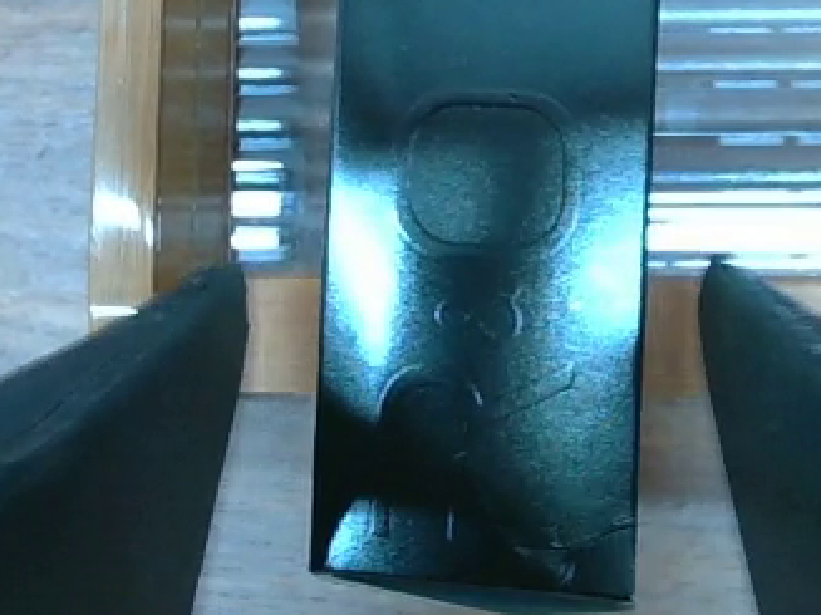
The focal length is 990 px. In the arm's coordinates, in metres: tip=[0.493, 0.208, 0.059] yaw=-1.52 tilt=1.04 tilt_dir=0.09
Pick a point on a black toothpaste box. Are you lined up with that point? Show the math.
Black toothpaste box: at (485, 202)
Spot straight below the gripper: (470, 285)
Gap right in the image ≈ 0.004 m
Gap up in the image ≈ 0.009 m
Image right, in the arm's axes = (cos(yaw), sin(yaw)) = (cos(-1.52), sin(-1.52)) = (0.051, -0.999)
Image up, in the arm's axes = (-sin(yaw), cos(yaw)) = (0.999, 0.051)
Move = gap right × image right + gap up × image up = 0.004 × (0.051, -0.999) + 0.009 × (0.999, 0.051) = (0.009, -0.004) m
Goal = tip + move = (0.493, 0.208) + (0.009, -0.004) = (0.502, 0.204) m
Distance to move = √(0.009² + (-0.004)²) = 0.010 m
Lined up (within 0.02 m)? 0.010 < 0.02, so yes
